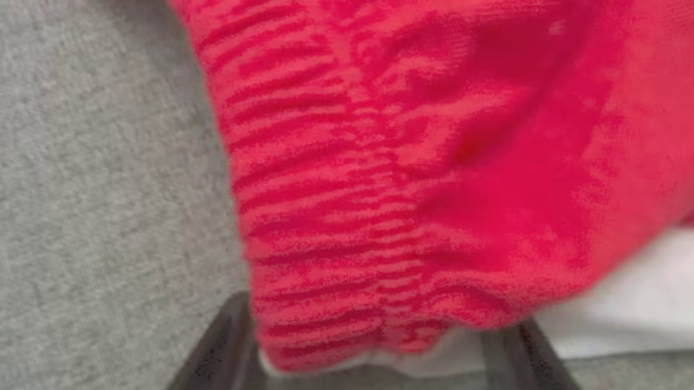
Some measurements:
The point at x=429, y=47 closer than 13 centimetres to the lens? Return JSON. -> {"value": true}
I need to know: is the point at x=651, y=348 over 20 centimetres from the camera? Return JSON. -> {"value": false}
Quick one: depth of the point at x=162, y=47? Report lengths in centimetres. Return JSON. -> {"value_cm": 13.2}
Depth estimate for the point at x=62, y=362, please. Report lengths in centimetres. Return JSON. -> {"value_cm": 10.0}
Tell me the distance from the viewpoint to the point at x=433, y=371. Report lengths in centimetres. Return JSON. -> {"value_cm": 9.7}
Distance from camera: which is greater, the point at x=124, y=18 or the point at x=428, y=78? Return JSON. -> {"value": "point at x=124, y=18"}
What distance separates the point at x=651, y=348 from the point at x=62, y=362? Report lengths in centimetres. Return JSON. -> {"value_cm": 9.2}
